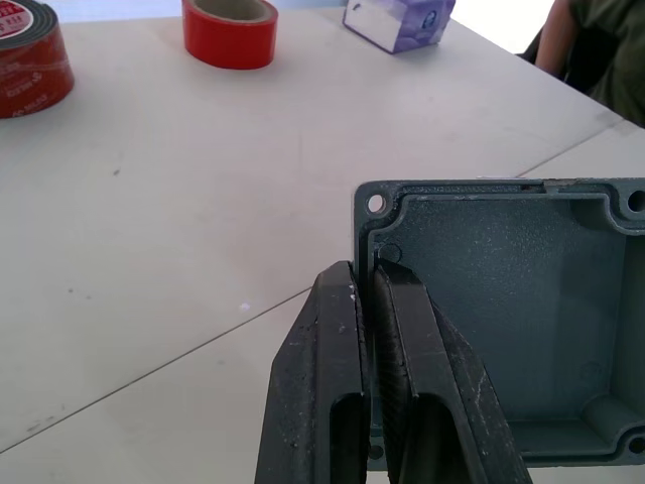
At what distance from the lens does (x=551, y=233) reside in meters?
0.102

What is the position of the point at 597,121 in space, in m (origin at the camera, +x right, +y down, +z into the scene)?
(0.418, -0.184, 0.595)

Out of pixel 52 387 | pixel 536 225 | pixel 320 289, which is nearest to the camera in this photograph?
pixel 320 289

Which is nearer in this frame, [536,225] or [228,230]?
[536,225]

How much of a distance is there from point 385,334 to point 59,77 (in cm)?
40.6

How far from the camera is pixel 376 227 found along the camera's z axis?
88 mm

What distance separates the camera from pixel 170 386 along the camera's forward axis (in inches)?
8.53

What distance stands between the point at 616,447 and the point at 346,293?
8.1 cm

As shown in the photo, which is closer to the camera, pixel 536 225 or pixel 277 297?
pixel 536 225

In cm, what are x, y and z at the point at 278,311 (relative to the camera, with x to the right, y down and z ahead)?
(-2.9, 4.5, 26.0)

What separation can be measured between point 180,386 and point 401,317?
7.35 inches

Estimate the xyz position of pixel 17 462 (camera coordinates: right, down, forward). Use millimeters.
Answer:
(-142, 102, 181)

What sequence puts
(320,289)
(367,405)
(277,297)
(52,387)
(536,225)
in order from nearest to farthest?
1. (367,405)
2. (320,289)
3. (536,225)
4. (52,387)
5. (277,297)

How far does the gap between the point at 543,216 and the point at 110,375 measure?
22.3 centimetres

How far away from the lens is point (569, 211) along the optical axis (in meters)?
0.100

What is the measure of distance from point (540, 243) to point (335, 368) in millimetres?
72

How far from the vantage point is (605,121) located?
1.980ft

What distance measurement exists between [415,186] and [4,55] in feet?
1.204

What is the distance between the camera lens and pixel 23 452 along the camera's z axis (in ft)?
0.604

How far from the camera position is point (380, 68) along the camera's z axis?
1.800 ft

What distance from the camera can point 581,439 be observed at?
0.323 ft

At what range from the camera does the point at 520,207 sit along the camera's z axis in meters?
0.101

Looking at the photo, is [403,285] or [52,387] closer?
[403,285]
